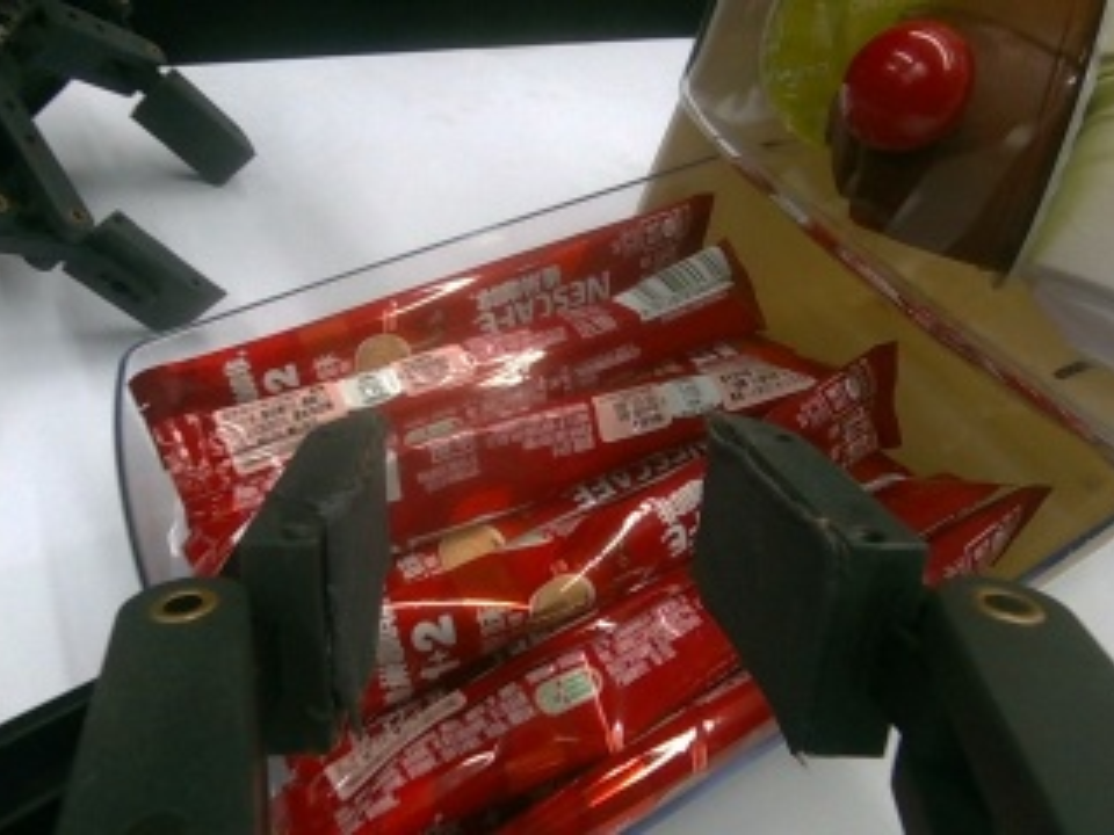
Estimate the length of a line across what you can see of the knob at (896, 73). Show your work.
Physical size: about 1.7 cm
Endpoints: (867, 44), (948, 125)
Apparent size = sqrt((948 - 867)^2 + (125 - 44)^2) = 115 px
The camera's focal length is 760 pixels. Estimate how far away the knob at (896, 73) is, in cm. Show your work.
Depth = focal length * physical size / apparent size = 760 * 1.7 / 115 = 11.2 cm
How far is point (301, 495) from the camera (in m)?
0.079
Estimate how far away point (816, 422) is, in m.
0.166
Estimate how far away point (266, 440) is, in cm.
15.0
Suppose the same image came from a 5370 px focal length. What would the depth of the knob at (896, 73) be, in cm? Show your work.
Depth = focal length * physical size / apparent size = 5370 * 1.7 / 115 = 79.4 cm
